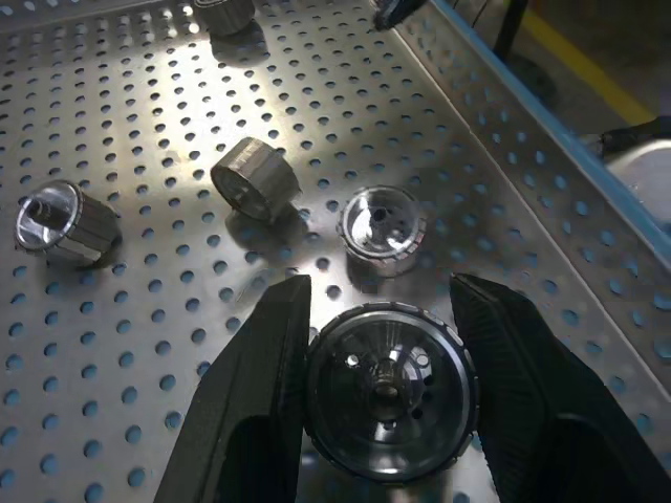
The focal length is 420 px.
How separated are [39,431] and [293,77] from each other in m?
0.228

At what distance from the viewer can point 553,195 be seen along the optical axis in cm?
18.6

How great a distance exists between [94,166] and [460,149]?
20.4 centimetres

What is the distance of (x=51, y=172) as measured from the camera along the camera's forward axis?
22.7 cm

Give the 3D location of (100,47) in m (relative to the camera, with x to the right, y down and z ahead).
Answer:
(-0.168, -0.146, 0.283)

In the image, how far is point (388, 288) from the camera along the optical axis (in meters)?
0.184

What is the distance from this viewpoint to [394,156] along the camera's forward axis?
224mm

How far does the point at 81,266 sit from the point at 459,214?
185 mm

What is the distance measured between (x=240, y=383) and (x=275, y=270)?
12.4cm

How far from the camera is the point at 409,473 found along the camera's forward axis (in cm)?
8.7

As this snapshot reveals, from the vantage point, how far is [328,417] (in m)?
0.090

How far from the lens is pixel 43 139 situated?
0.781ft

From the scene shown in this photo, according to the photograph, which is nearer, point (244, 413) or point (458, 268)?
point (244, 413)

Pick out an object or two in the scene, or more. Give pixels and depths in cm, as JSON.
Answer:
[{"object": "roller", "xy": [390, 390], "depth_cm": 8.6}]

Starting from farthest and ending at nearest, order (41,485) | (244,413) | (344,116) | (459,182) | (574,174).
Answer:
(344,116) > (459,182) > (574,174) > (41,485) > (244,413)

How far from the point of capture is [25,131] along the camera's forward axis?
242 mm

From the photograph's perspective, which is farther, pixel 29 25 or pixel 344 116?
pixel 29 25

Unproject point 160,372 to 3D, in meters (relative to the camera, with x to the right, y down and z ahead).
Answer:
(-0.072, 0.048, 0.166)
